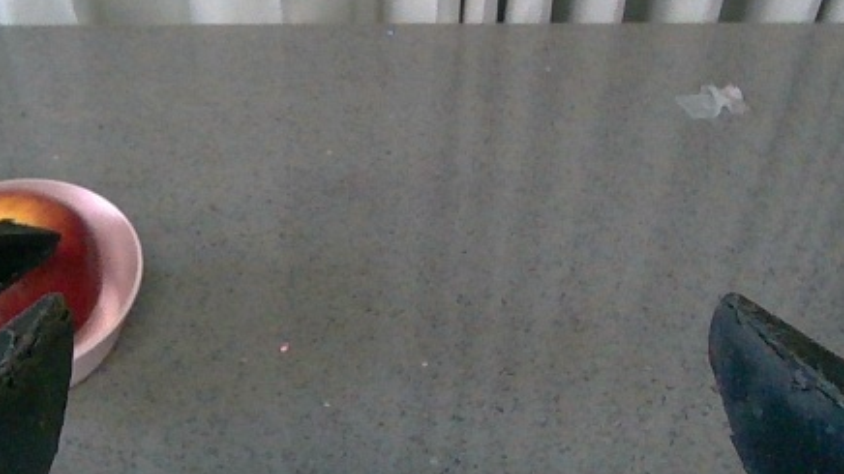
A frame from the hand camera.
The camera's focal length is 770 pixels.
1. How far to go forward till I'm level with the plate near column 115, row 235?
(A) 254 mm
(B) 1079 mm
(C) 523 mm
A
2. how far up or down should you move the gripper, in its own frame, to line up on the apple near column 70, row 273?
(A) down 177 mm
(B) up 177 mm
A
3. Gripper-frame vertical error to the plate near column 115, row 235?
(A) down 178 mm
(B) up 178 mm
A
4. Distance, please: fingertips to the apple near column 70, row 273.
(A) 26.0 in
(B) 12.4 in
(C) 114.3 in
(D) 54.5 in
B
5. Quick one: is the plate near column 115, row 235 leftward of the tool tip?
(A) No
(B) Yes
B
